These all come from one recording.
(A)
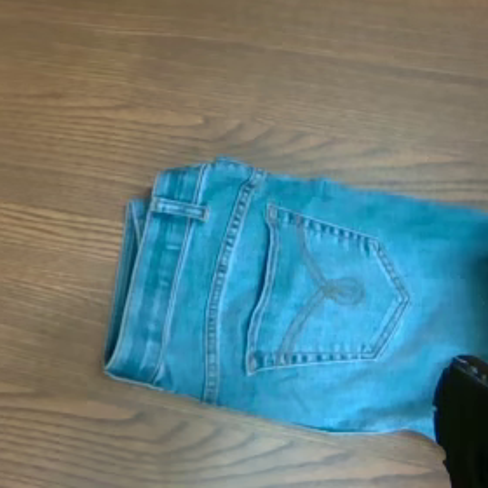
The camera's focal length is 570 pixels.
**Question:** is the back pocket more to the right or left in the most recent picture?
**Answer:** Right.

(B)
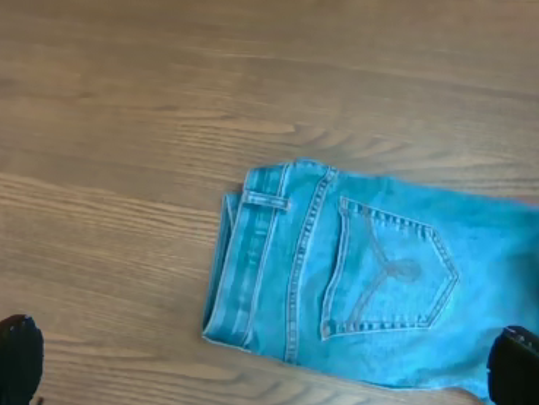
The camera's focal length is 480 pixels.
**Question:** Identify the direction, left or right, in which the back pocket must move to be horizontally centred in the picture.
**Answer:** Left.

